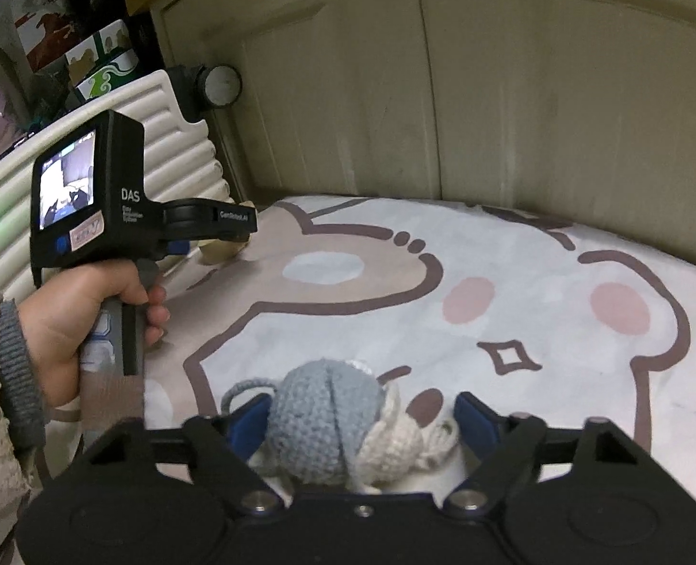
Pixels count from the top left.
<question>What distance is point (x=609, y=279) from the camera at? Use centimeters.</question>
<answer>19.8 centimeters from the camera.</answer>
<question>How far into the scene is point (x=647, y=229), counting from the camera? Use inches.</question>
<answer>About 8.2 inches from the camera.</answer>
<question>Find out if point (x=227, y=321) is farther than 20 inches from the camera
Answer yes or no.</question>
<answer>No</answer>
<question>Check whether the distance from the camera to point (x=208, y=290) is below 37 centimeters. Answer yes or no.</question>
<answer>Yes</answer>
